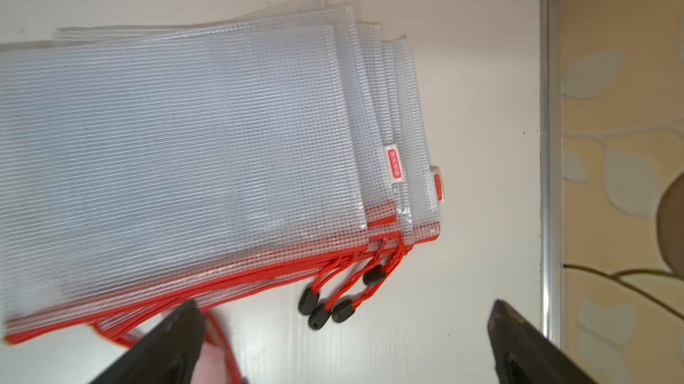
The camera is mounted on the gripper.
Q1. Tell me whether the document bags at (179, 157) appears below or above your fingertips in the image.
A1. above

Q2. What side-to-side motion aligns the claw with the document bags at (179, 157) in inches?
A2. left by 4.8 inches

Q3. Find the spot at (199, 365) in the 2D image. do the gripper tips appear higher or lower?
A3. higher

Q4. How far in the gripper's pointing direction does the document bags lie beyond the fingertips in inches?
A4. approx. 5.1 inches

